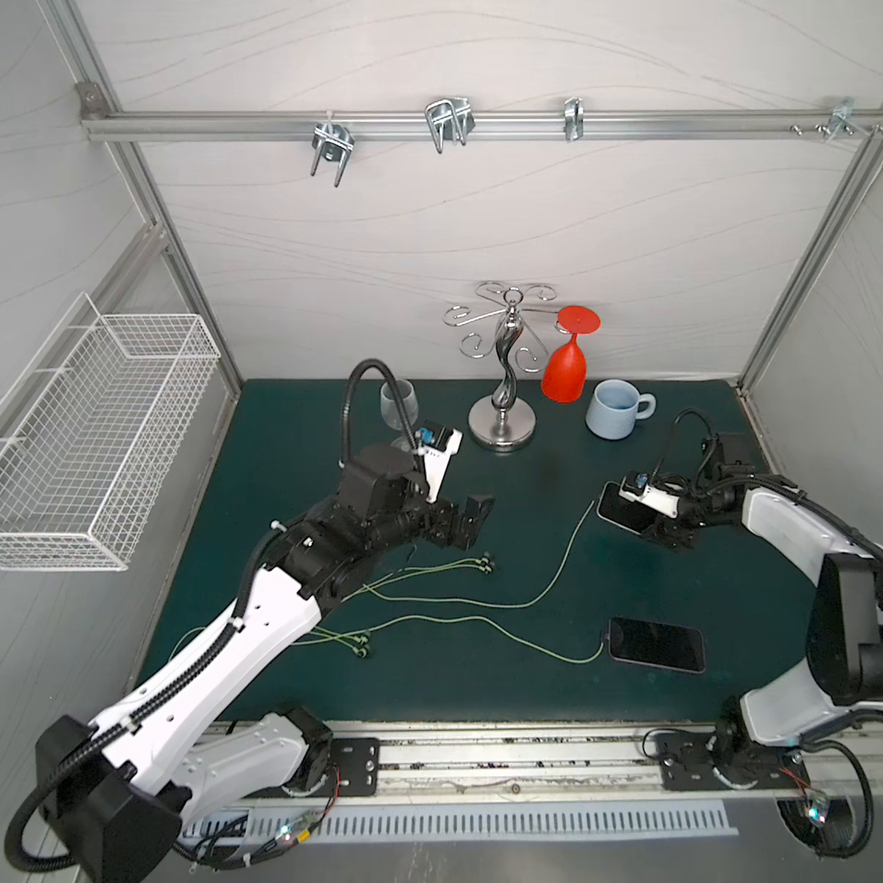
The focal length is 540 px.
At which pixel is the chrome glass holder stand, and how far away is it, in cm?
(505, 423), 115.8 cm
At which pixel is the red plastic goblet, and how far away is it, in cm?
(565, 368), 99.3 cm
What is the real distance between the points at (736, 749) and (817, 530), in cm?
32.2
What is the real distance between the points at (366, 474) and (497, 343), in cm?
51.2
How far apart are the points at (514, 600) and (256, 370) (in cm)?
78.7
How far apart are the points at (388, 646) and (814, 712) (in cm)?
58.1
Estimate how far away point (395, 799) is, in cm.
73.3
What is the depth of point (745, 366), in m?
1.240
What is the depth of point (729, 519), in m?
0.701
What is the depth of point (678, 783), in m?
0.739
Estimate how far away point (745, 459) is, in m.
0.751
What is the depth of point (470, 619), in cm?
88.6
